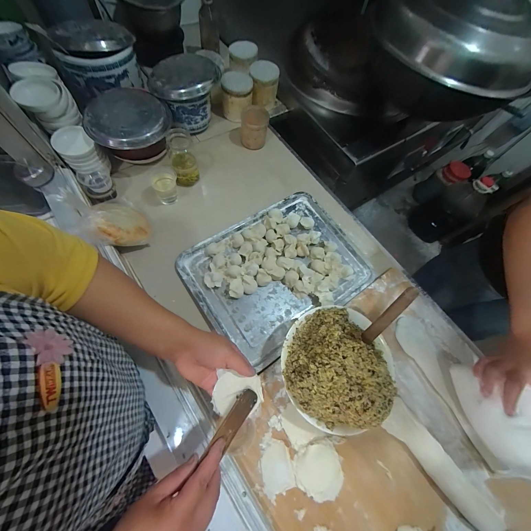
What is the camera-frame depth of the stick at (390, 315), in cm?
47.1
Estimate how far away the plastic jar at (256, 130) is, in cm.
74.4
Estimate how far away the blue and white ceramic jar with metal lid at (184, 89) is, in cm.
69.8
